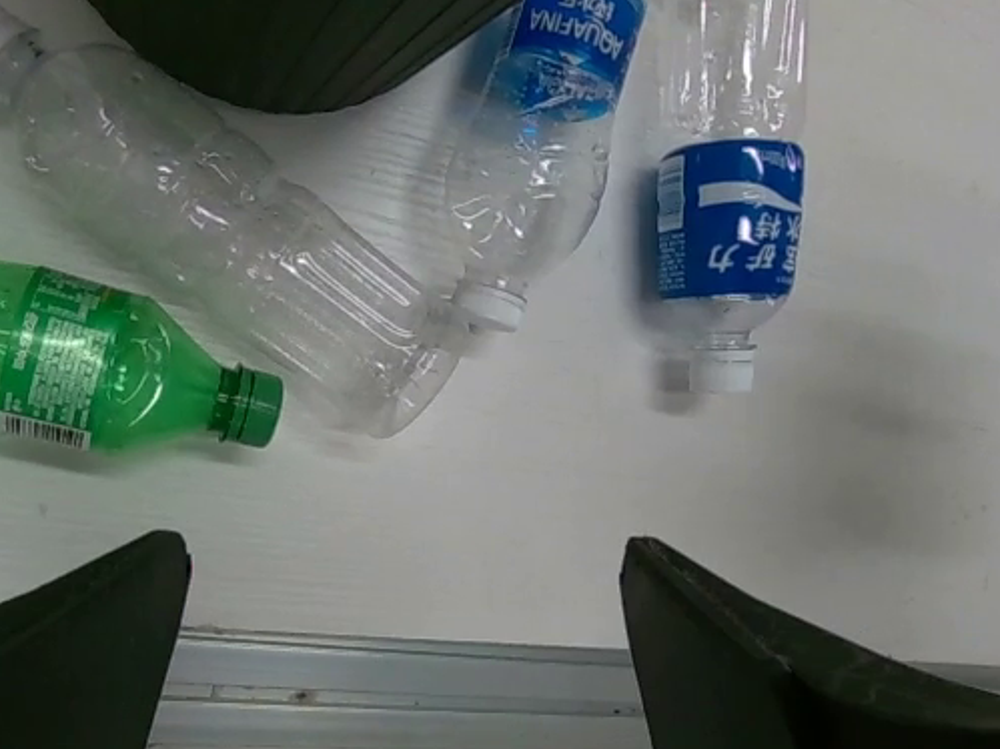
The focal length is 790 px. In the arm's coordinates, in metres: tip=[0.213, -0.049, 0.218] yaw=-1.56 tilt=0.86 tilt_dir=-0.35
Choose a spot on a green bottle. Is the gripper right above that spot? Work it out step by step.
Green bottle: pixel (3, 347)
Where the gripper would land: (237, 458)
Gap right in the image ≈ -0.083 m
Gap up in the image ≈ 0.044 m
Image right, in the arm's axes = (cos(yaw), sin(yaw)) = (cos(-1.56), sin(-1.56)) = (0.011, -1.000)
Image up, in the arm's axes = (-sin(yaw), cos(yaw)) = (1.000, 0.011)
Move = gap right · image right + gap up · image up = -0.083 · (0.011, -1.000) + 0.044 · (1.000, 0.011) = (0.043, 0.083) m
New position = tip + move = (0.213, -0.049) + (0.043, 0.083) = (0.256, 0.034) m
Length of the move = √(0.043² + 0.083²) = 0.093 m
Lined up (within 0.02 m)? 0.093 ≥ 0.02, so no
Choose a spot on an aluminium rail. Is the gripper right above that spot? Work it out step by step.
Aluminium rail: pixel (463, 677)
Where the gripper would land: (237, 458)
Gap right in the image ≈ 0.110 m
Gap up in the image ≈ -0.115 m
Image right, in the arm's axes = (cos(yaw), sin(yaw)) = (cos(-1.56), sin(-1.56)) = (0.011, -1.000)
Image up, in the arm's axes = (-sin(yaw), cos(yaw)) = (1.000, 0.011)
Move = gap right · image right + gap up · image up = 0.110 · (0.011, -1.000) + (-0.115) · (1.000, 0.011) = (-0.114, -0.111) m
New position = tip + move = (0.213, -0.049) + (-0.114, -0.111) = (0.099, -0.160) m
Length of the move = √((-0.114)² + (-0.111)²) = 0.159 m
Lined up (within 0.02 m)? 0.159 ≥ 0.02, so no
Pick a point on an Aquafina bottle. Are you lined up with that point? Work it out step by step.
Aquafina bottle: pixel (534, 147)
Where the gripper would land: (237, 458)
Gap right in the image ≈ 0.119 m
Gap up in the image ≈ 0.132 m
Image right, in the arm's axes = (cos(yaw), sin(yaw)) = (cos(-1.56), sin(-1.56)) = (0.011, -1.000)
Image up, in the arm's axes = (-sin(yaw), cos(yaw)) = (1.000, 0.011)
Move = gap right · image right + gap up · image up = 0.119 · (0.011, -1.000) + 0.132 · (1.000, 0.011) = (0.133, -0.118) m
New position = tip + move = (0.213, -0.049) + (0.133, -0.118) = (0.346, -0.167) m
Length of the move = √(0.133² + (-0.118)²) = 0.178 m
Lined up (within 0.02 m)? 0.178 ≥ 0.02, so no
